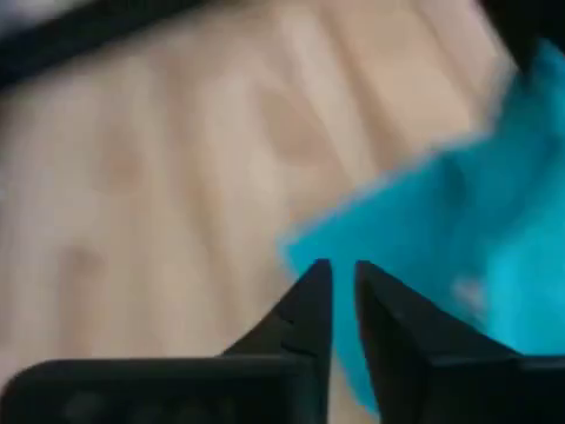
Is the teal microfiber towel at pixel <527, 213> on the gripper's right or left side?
Right.
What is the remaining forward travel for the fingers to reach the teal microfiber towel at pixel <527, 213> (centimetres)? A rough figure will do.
~6 centimetres.
